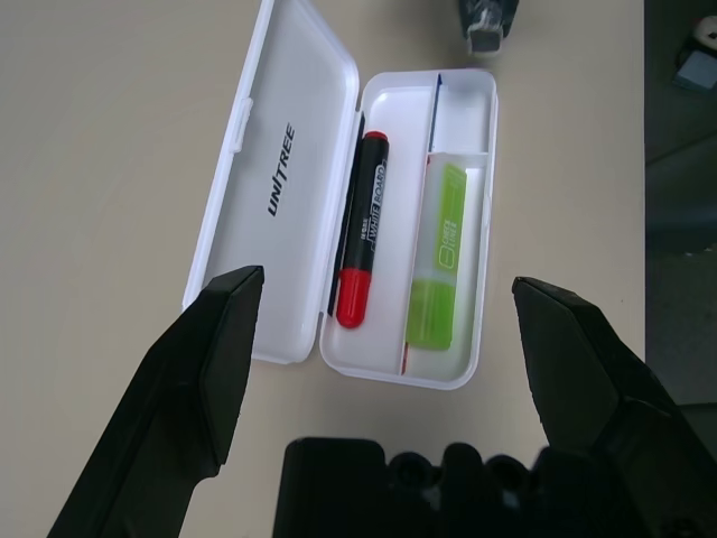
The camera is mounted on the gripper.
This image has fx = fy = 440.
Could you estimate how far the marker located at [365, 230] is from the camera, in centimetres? 26.4cm
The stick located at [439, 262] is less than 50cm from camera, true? yes
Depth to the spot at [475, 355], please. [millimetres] 239mm
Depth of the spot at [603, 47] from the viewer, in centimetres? 27.5cm
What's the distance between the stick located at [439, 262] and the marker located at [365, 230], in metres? 0.050m
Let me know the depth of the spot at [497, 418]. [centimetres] 22.8cm
